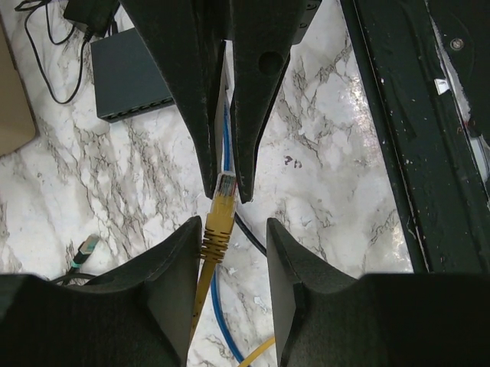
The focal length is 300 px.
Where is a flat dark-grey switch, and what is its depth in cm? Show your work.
Location: (131, 76)
Opposite edges: (112, 36), (137, 114)
Span in the image = √((137 − 112)² + (114 − 36)²) = 82 px
True span ≈ 10.1 cm
Distance = focal length × true span / span in the image = 300 × 10.1 / 82 = 37.0 cm
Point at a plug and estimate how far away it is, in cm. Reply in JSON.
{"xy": [226, 187], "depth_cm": 14.6}
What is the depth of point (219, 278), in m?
0.323
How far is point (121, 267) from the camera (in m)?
0.087
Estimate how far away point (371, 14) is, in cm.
31.6
